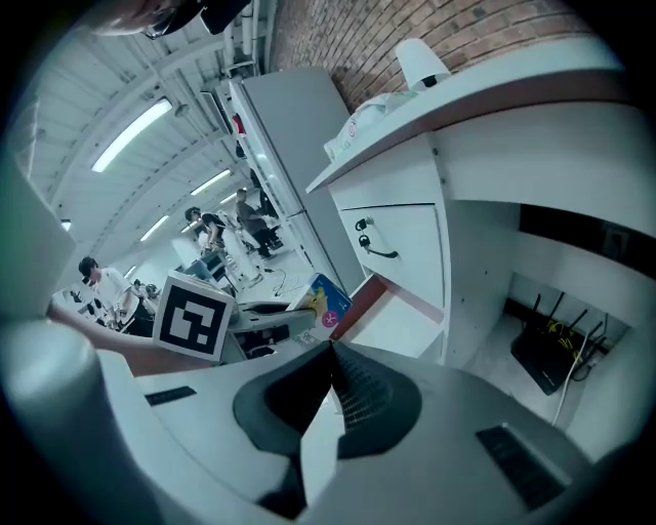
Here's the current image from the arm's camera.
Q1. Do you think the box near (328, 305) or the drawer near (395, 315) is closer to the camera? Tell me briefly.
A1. It's the box.

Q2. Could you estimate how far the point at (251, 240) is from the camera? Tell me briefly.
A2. 98.5 in or so.

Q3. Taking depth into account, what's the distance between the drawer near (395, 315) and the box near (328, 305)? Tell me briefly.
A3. Estimated: 13.0 in.

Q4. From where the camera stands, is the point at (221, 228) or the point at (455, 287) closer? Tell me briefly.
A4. The point at (455, 287), by the look of it.

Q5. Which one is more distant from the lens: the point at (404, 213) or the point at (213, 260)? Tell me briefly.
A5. The point at (213, 260) is farther.

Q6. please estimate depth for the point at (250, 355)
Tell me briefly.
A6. It's 6.0 in away.

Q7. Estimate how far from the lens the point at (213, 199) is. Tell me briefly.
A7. Depth: 139.0 in.

